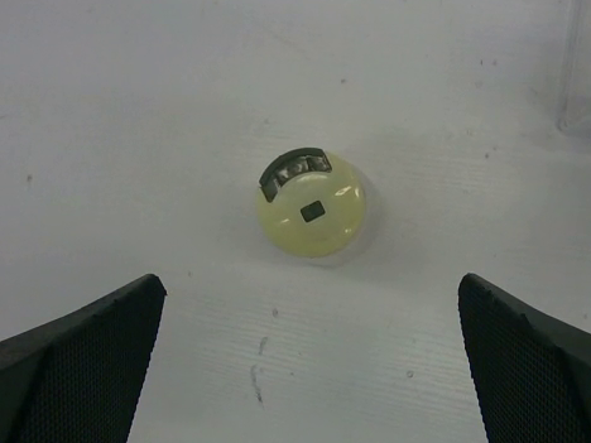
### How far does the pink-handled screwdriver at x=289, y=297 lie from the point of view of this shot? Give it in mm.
Not in this picture

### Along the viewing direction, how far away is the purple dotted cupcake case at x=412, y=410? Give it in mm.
No purple dotted cupcake case in view

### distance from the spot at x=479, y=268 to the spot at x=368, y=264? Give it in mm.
68

